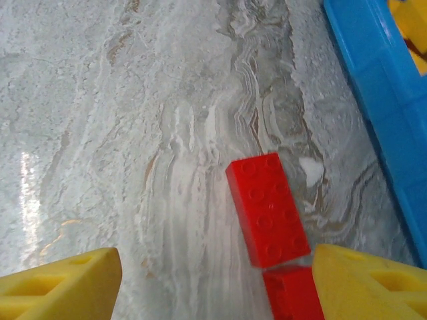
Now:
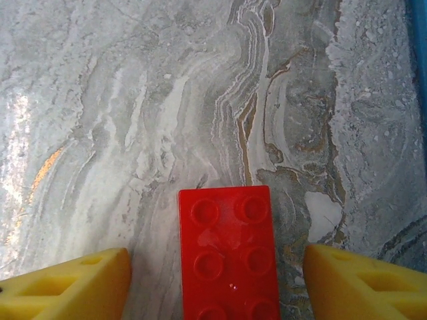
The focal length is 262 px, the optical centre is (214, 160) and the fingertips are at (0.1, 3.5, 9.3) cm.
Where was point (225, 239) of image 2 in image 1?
[262, 181]
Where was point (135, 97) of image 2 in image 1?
[189, 121]
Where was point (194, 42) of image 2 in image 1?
[214, 85]
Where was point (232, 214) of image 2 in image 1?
[262, 167]
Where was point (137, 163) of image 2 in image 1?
[199, 157]
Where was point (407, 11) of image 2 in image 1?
[333, 44]
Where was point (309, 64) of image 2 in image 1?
[283, 85]
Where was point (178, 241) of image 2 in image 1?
[232, 196]
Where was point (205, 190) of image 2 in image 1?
[244, 158]
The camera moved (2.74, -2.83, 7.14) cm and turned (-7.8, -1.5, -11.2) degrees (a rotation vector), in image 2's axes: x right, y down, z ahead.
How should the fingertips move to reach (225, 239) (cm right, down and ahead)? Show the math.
Same point in image 1: (262, 181)
Lens distortion: small
Without the rotation = (262, 181) rotated by (7.8, 1.5, 11.2) degrees = (267, 155)
Disparity in y = 155 - 239 = -84 px
Pixels from centre = 155 - 160 = -5 px
Depth = (focal length * move down - pixels from centre * move ahead) / disparity = (262 * (-2.83) - (-5) * 7.14) / (-84) = (-741.46 - (-35.7)) / (-84) = -705.76 / (-84) = 8.4 cm
Right of the camera = (x - centre x) * depth / focal length = (225 - 214) * 8.4 / 262 = 0.4 cm
Down from the camera = (y - centre y) * depth / focal length = (239 - 160) * 8.4 / 262 = 2.5 cm
Offset = (right, down, depth) - fingertips = (0.4, 2.5, 8.4) - (0.1, 3.5, 9.3) = (0.3, -1.0, -0.9) cm
Between the fingers? maybe
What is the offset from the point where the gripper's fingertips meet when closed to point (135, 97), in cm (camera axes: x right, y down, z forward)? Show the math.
Same point in image 1: (189, 121)
Lens distortion: small
Without the rotation = (189, 121) rotated by (7.8, 1.5, 11.2) degrees = (207, 80)
Disparity in x = 207 - 135 = 72 px
Pixels from centre = 207 - 214 = -7 px
Depth = (focal length * move right - pixels from centre * move ahead) / disparity = (262 * 2.74 - (-7) * 7.14) / 72 = (717.88 - (-49.98)) / 72 = 767.86 / 72 = 10.7 cm
Right of the camera = (x - centre x) * depth / focal length = (135 - 214) * 10.7 / 262 = -3.2 cm
Down from the camera = (y - centre y) * depth / focal length = (97 - 160) * 10.7 / 262 = -2.6 cm
Offset = (right, down, depth) - fingertips = (-3.2, -2.6, 10.7) - (0.1, 3.5, 9.3) = (-3.3, -6.1, 1.4) cm
Between the fingers? no
